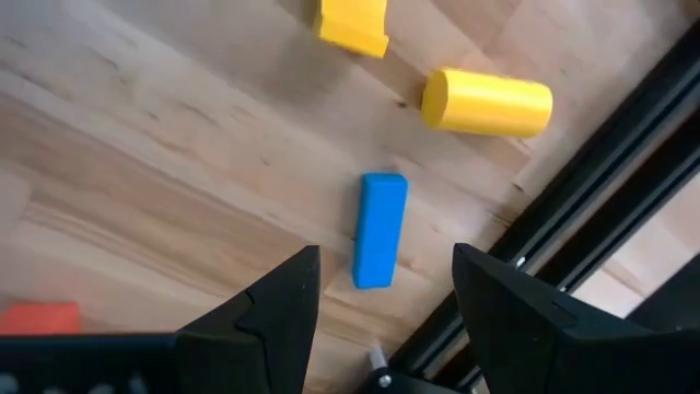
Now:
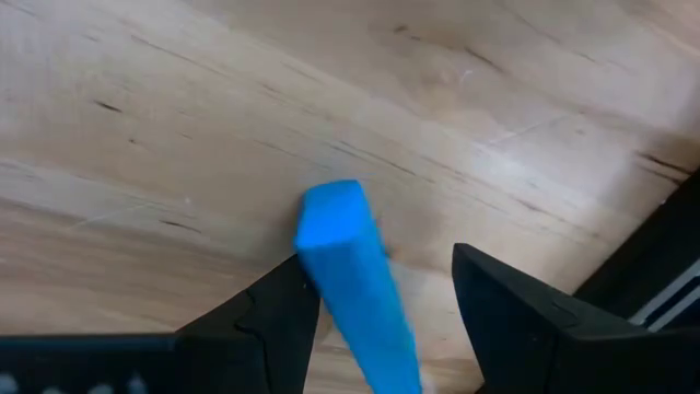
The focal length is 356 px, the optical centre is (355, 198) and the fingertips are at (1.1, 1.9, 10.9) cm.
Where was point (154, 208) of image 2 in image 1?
[266, 206]
